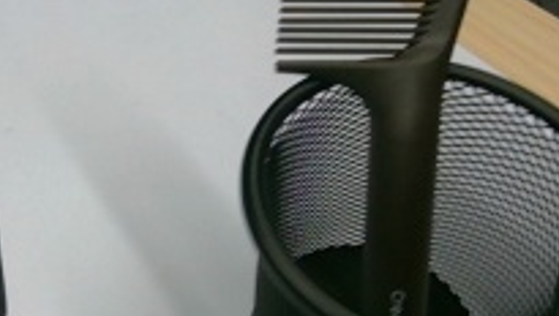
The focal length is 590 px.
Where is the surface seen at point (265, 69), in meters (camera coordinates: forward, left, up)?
(0.315, 0.008, 0.047)

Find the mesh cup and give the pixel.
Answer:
(486, 235)

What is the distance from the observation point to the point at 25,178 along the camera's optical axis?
0.257 metres

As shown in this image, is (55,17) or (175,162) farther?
(55,17)

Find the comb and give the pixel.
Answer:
(394, 53)

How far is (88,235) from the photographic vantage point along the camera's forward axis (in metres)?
0.239

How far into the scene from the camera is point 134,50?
319mm

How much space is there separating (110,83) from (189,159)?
6.8 centimetres

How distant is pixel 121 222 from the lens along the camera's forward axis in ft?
0.804

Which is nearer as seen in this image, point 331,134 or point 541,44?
point 331,134

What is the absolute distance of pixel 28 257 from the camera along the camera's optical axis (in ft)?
0.757

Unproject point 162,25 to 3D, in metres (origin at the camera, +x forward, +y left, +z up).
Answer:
(0.335, 0.067, 0.075)

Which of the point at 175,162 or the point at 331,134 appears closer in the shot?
the point at 331,134

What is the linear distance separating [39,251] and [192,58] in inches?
5.31

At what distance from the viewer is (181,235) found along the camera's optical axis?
243mm

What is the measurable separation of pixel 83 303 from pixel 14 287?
29 millimetres

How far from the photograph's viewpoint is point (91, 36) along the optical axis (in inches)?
12.77

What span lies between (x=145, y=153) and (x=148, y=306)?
7.8cm

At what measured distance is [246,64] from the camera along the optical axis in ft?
1.040
